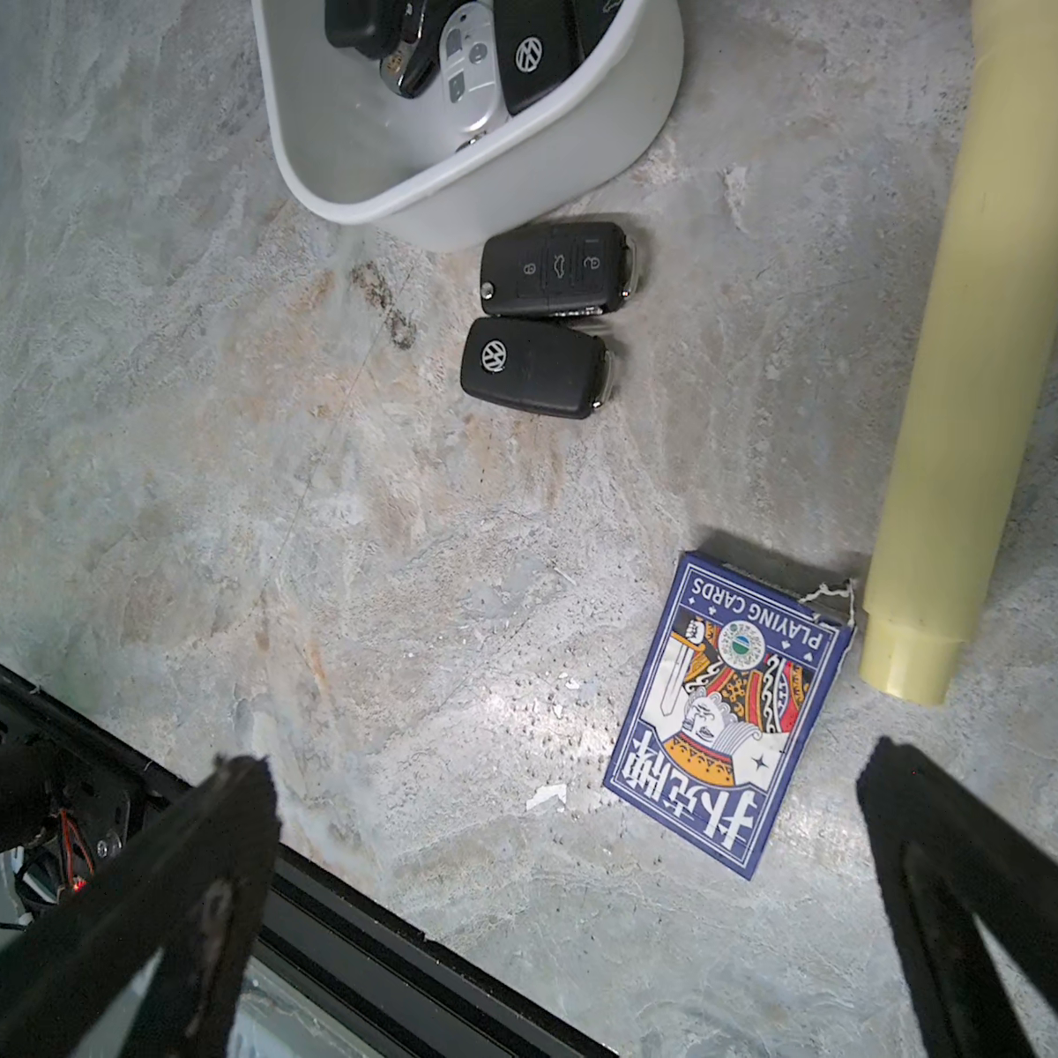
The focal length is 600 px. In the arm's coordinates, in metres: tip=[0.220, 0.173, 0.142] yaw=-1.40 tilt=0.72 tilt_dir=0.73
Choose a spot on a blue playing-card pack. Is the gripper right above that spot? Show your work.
Blue playing-card pack: at (724, 716)
Going straight down, the gripper lands at: (717, 729)
Offset right in the image ≈ 0.003 m
Offset up in the image ≈ 0.004 m
Image right, in the arm's axes = (cos(yaw), sin(yaw)) = (cos(-1.40), sin(-1.40)) = (0.170, -0.985)
Image up, in the arm's axes = (-sin(yaw), cos(yaw)) = (0.985, 0.170)
Move = offset right × image right + offset up × image up = 0.003 × (0.170, -0.985) + 0.004 × (0.985, 0.170) = (0.004, -0.002) m
Goal = tip + move = (0.220, 0.173) + (0.004, -0.002) = (0.224, 0.171) m
Distance to move = √(0.004² + (-0.002)²) = 0.004 m
Lined up (within 0.02 m)? 0.004 < 0.02, so yes
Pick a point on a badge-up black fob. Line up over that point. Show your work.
Badge-up black fob: at (534, 365)
Going straight down, the gripper lands at: (717, 729)
Offset right in the image ≈ -0.071 m
Offset up in the image ≈ 0.131 m
Image right, in the arm's axes = (cos(yaw), sin(yaw)) = (cos(-1.40), sin(-1.40)) = (0.170, -0.985)
Image up, in the arm's axes = (-sin(yaw), cos(yaw)) = (0.985, 0.170)
Move = offset right × image right + offset up × image up = -0.071 × (0.170, -0.985) + 0.131 × (0.985, 0.170) = (0.117, 0.092) m
Goal = tip + move = (0.220, 0.173) + (0.117, 0.092) = (0.337, 0.265) m
Distance to move = √(0.117² + 0.092²) = 0.149 m
Lined up before the move (within 0.02 m)? 0.149 ≥ 0.02, so no
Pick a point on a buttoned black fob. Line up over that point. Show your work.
Buttoned black fob: at (555, 268)
Going straight down, the gripper lands at: (717, 729)
Offset right in the image ≈ -0.060 m
Offset up in the image ≈ 0.167 m
Image right, in the arm's axes = (cos(yaw), sin(yaw)) = (cos(-1.40), sin(-1.40)) = (0.170, -0.985)
Image up, in the arm's axes = (-sin(yaw), cos(yaw)) = (0.985, 0.170)
Move = offset right × image right + offset up × image up = -0.060 × (0.170, -0.985) + 0.167 × (0.985, 0.170) = (0.154, 0.087) m
Goal = tip + move = (0.220, 0.173) + (0.154, 0.087) = (0.374, 0.260) m
Distance to move = √(0.154² + 0.087²) = 0.177 m
Lined up before the move (within 0.02 m)? 0.177 ≥ 0.02, so no
